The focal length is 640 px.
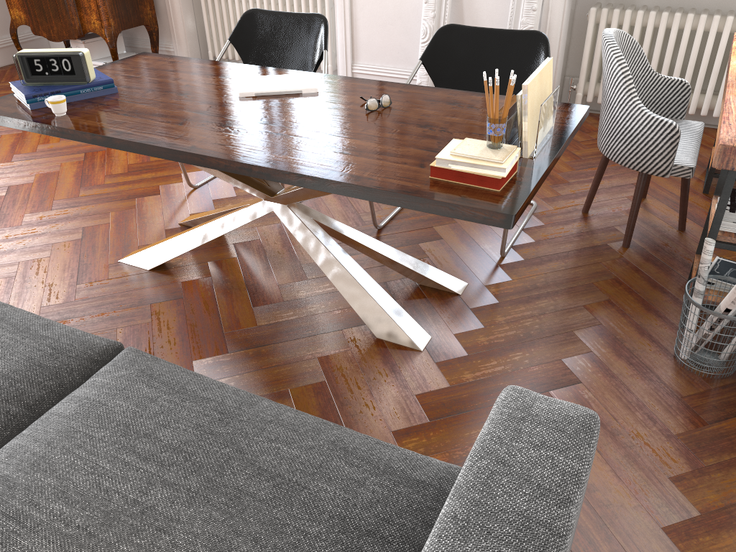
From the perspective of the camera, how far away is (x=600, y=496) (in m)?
1.82

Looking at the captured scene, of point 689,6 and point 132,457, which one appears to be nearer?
point 132,457

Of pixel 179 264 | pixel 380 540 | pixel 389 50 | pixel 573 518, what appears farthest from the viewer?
pixel 389 50

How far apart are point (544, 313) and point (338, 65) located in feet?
10.9

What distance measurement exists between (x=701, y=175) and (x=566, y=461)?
10.4ft

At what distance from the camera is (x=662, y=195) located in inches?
136

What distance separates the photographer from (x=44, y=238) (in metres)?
3.18

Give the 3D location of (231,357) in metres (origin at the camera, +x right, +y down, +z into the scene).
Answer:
(-0.51, 0.25, 2.38)

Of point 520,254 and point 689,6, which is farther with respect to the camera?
point 689,6

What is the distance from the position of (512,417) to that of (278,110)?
5.44ft

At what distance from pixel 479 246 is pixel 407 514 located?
1.87 m

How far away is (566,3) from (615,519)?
3.49 meters

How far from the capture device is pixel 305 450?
58.5 inches

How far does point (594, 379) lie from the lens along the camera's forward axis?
2239 mm

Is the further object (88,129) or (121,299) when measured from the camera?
(121,299)

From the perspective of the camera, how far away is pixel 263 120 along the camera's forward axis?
2.33 m

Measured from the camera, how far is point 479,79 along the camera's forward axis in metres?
3.10

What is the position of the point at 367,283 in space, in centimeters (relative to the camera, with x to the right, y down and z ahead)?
(0, -3, 251)

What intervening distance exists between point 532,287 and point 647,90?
1.24 metres

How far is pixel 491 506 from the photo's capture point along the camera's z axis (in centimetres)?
103

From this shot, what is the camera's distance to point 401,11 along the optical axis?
4.64m

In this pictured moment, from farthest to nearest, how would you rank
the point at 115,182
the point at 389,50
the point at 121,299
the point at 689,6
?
1. the point at 389,50
2. the point at 689,6
3. the point at 115,182
4. the point at 121,299

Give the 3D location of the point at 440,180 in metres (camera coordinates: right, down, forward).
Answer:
(0.21, -0.32, 1.86)
